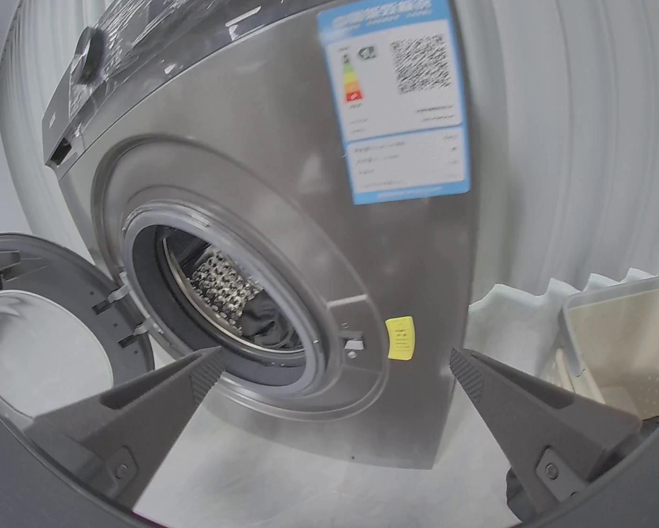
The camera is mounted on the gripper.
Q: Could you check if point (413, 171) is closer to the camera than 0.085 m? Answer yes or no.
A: no
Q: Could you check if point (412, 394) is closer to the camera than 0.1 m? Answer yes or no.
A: no
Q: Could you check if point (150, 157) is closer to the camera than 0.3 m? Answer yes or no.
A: yes
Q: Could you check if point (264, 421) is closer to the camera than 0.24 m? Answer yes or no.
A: no
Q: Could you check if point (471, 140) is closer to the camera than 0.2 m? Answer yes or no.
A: yes
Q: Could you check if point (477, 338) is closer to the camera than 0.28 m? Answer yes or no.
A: no
